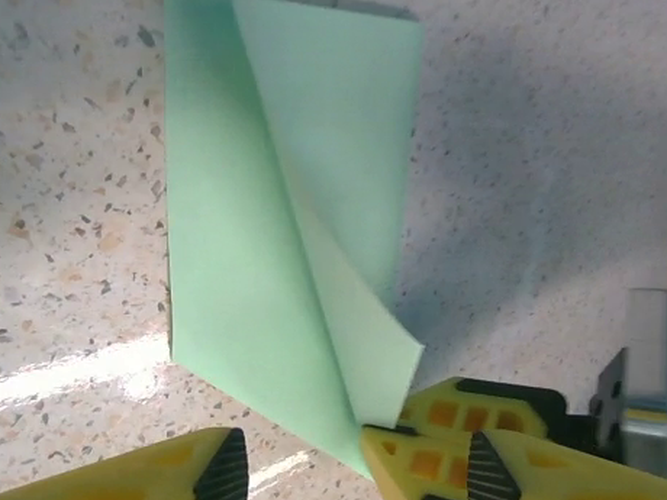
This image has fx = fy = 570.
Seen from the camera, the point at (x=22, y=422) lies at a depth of 13.6 cm.
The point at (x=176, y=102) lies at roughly 14.2 cm from the camera.
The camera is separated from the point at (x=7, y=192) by 12.1 cm.
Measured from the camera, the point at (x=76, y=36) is 12.2 cm away.
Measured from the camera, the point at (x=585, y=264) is 35.9 cm away.
